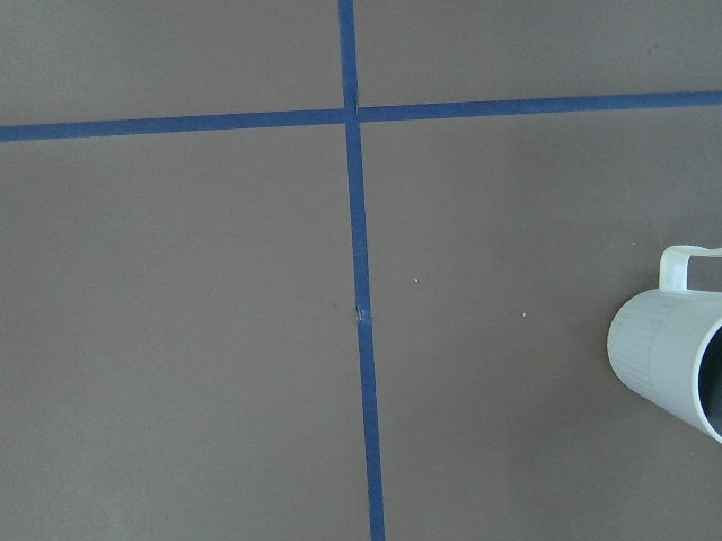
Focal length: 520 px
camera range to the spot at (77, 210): 34.6cm
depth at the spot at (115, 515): 35.7cm
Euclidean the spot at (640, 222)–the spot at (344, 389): 23.3cm
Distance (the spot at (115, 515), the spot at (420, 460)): 21.2cm
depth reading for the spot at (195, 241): 35.0cm
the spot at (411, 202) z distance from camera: 35.4cm
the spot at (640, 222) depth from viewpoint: 36.0cm
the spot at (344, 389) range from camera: 35.9cm
